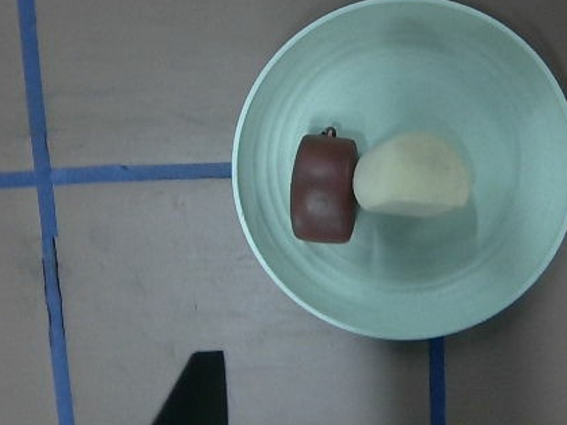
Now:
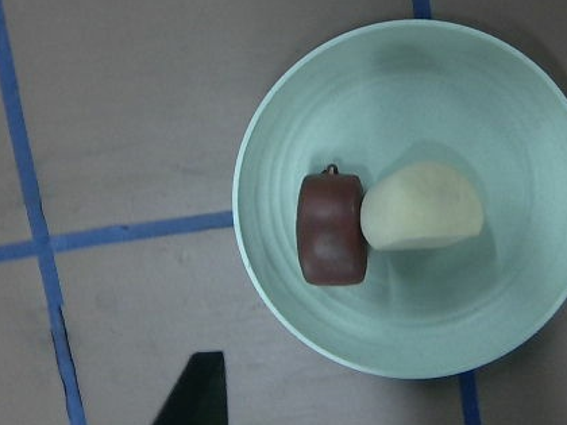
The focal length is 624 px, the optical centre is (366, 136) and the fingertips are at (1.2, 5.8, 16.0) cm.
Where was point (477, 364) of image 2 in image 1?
[448, 332]
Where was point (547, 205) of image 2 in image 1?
[530, 188]
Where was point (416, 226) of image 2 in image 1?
[405, 191]
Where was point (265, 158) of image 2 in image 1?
[267, 115]
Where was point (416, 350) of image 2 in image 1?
[393, 313]
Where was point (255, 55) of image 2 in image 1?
[269, 16]
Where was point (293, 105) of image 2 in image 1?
[300, 67]
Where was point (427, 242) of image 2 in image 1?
[414, 207]
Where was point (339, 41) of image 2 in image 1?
[351, 9]
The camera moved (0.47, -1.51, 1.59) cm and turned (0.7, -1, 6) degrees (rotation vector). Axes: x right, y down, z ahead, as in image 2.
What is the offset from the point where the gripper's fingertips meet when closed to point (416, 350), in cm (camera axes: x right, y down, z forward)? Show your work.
In image 1: (393, 313)
Lens distortion: small
Without the rotation = (393, 313) rotated by (-0.7, 1, -6) degrees = (423, 317)
Disparity in y = 317 - 350 = -33 px
Pixels from centre = 317 - 136 = 181 px
Depth = (focal length * move down - pixels from centre * move ahead) / disparity = (624 * (-1.51) - 181 * 1.59) / (-33) = (-942.24 - 287.79) / (-33) = -1230.03 / (-33) = 37.3 cm
Right of the camera = (x - centre x) * depth / focal length = (416 - 366) * 37.3 / 624 = 3.0 cm
Down from the camera = (y - centre y) * depth / focal length = (350 - 136) * 37.3 / 624 = 12.8 cm
Offset = (right, down, depth) - fingertips = (3.0, 12.8, 37.3) - (1.2, 5.8, 16.0) = (1.8, 7.0, 21.3) cm
Is that point where the fingertips would close? no
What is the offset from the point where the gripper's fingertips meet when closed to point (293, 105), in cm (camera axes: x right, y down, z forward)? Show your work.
In image 1: (300, 67)
Lens distortion: small
Without the rotation = (300, 67) rotated by (-0.7, 1, -6) degrees = (305, 81)
Disparity in y = 81 - 105 = -24 px
Pixels from centre = 81 - 136 = -55 px
Depth = (focal length * move down - pixels from centre * move ahead) / disparity = (624 * (-1.51) - (-55) * 1.59) / (-24) = (-942.24 - (-87.45)) / (-24) = -854.79 / (-24) = 35.6 cm
Right of the camera = (x - centre x) * depth / focal length = (293 - 366) * 35.6 / 624 = -4.2 cm
Down from the camera = (y - centre y) * depth / focal length = (105 - 136) * 35.6 / 624 = -1.8 cm
Offset = (right, down, depth) - fingertips = (-4.2, -1.8, 35.6) - (1.2, 5.8, 16.0) = (-5.4, -7.6, 19.6) cm
Is that point where the fingertips would close? no
